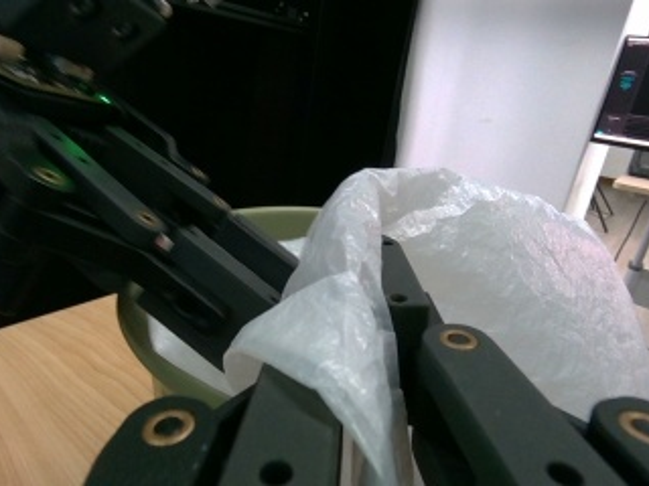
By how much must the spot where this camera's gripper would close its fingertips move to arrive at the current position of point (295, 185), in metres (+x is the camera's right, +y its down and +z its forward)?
(-0.126, -0.239, 1.660)

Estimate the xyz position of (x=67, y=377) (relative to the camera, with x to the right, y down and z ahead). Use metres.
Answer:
(-0.238, 0.125, 0.403)

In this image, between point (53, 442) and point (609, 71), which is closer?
point (53, 442)

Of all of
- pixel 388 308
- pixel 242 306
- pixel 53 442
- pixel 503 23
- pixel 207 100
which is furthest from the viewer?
pixel 503 23

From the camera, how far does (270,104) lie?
5.086 feet

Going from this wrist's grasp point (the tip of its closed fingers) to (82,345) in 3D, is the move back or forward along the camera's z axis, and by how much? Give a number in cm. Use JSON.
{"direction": "forward", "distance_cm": 33.6}

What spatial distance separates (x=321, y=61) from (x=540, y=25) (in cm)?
80.0

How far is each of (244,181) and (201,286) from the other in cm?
150.3

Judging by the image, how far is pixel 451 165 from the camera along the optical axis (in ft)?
6.15

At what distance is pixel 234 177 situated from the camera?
5.095 feet

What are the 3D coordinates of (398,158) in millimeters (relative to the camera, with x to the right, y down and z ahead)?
(334, -381, 2001)

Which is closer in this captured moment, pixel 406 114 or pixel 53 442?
pixel 53 442

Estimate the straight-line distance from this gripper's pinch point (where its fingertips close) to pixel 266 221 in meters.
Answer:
0.19

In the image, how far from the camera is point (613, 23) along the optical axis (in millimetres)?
1474

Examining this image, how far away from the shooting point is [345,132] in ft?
5.30

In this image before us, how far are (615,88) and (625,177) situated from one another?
36.5 centimetres

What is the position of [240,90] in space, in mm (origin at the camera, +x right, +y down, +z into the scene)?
(-276, -502, 1436)

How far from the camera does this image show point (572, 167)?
64.62 inches

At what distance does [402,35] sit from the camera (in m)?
1.43

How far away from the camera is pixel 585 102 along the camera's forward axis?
61.92 inches

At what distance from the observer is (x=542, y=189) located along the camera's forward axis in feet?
5.61

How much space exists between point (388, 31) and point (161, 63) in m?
0.73

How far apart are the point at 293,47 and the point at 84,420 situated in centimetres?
143.4

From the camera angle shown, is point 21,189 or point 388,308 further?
point 21,189

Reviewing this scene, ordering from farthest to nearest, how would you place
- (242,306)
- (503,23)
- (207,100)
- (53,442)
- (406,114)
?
(406,114)
(503,23)
(207,100)
(53,442)
(242,306)

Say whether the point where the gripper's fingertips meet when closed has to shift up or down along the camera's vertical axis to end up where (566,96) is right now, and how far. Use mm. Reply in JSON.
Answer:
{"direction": "up", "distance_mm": 538}

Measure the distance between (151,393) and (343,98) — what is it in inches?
54.25
